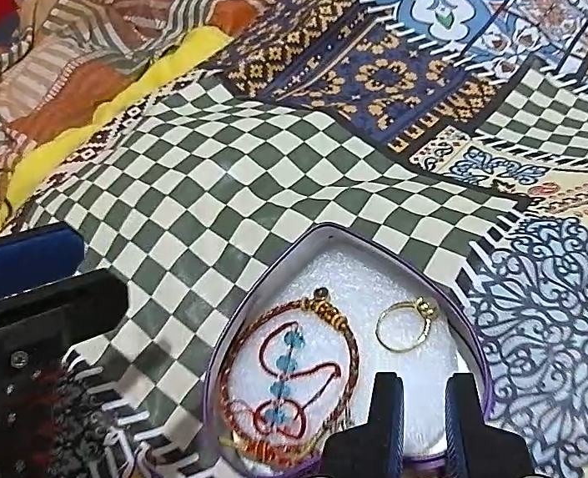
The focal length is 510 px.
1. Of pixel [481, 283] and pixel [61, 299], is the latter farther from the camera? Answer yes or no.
no
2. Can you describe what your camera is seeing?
I see an open purple-rimmed box with a white lining holding a gold-coloured ring and a red and orange bracelet, set on brightly patterned fabric with dark gripper parts at the edges.
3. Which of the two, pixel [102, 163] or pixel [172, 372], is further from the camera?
pixel [102, 163]
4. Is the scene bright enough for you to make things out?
Yes, the scene is well lit, though the image is a little soft and grainy.
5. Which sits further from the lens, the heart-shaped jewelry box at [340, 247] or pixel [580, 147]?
pixel [580, 147]
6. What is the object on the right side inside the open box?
It is a gold-coloured ring.
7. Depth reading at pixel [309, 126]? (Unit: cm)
29.2 centimeters
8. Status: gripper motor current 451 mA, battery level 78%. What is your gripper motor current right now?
My gripper motor current is 451 mA.
